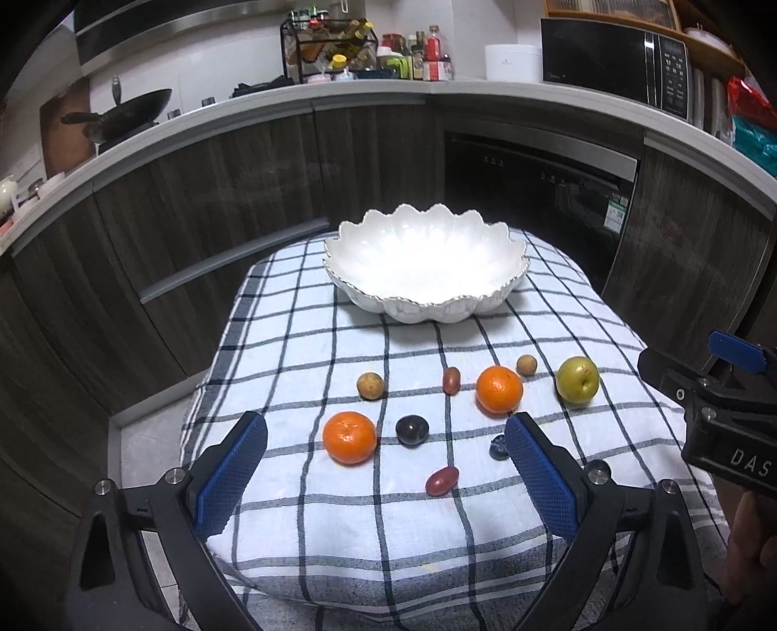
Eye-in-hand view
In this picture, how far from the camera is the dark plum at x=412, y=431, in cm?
23.8 cm

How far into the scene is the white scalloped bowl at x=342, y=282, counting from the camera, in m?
0.333 m

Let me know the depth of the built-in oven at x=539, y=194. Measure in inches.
24.3 in

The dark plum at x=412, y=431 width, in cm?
2.9 cm

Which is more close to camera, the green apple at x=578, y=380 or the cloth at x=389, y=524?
The cloth

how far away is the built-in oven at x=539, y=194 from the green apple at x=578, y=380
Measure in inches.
22.7 in

